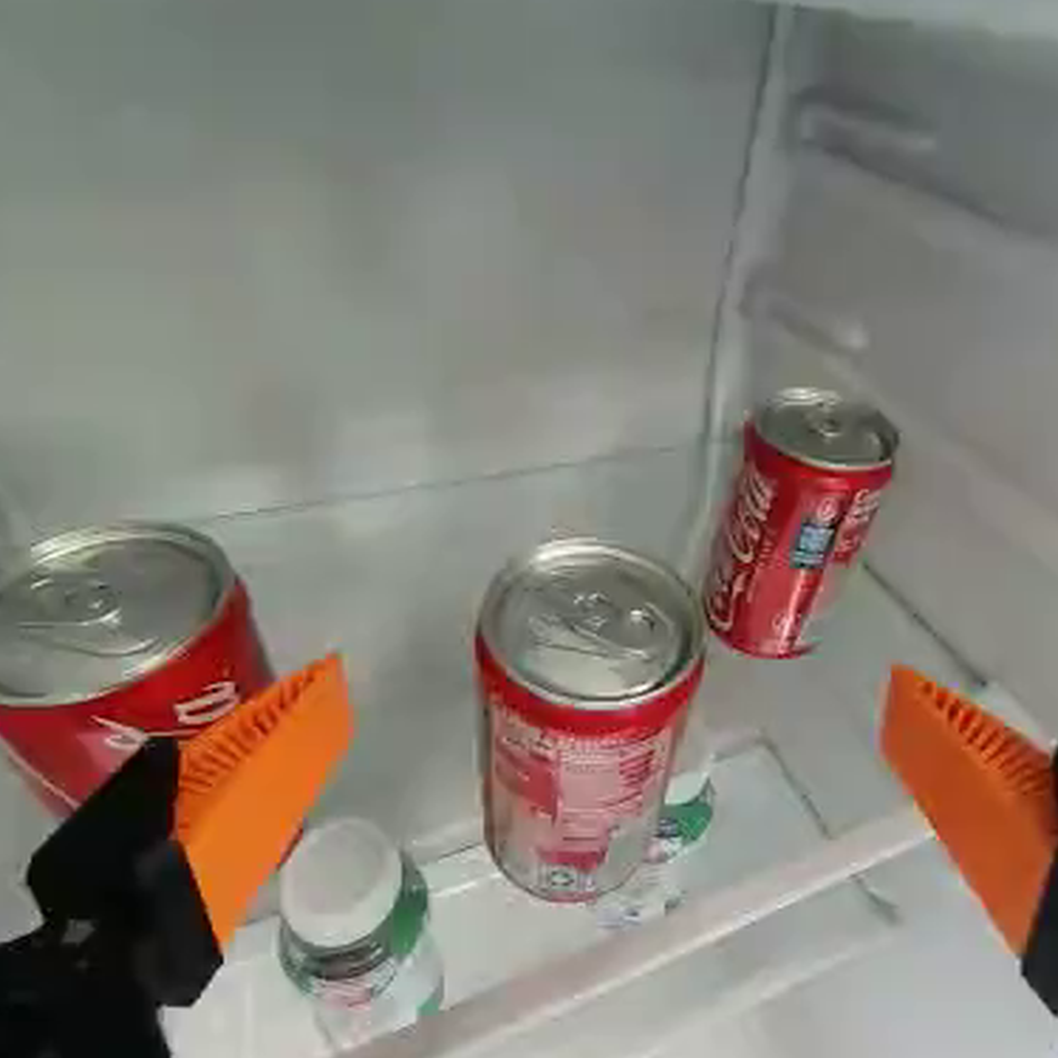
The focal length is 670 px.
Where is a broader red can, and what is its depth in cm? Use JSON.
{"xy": [103, 643], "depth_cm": 14.1}
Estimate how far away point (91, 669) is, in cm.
13.7
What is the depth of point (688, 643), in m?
0.159
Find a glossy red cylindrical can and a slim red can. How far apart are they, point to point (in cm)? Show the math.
Glossy red cylindrical can: pixel (572, 773), depth ≈ 15.7 cm
Slim red can: pixel (801, 530), depth ≈ 24.5 cm
Difference in the image plane ≈ 9.5 cm
Depth difference = 24.5 - 15.7 = 8.8 cm
Straight-line distance = √(difference in the image plane² + depth difference²) = √(9.5² + 8.8²) = 12.9 cm
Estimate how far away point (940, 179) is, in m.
0.264
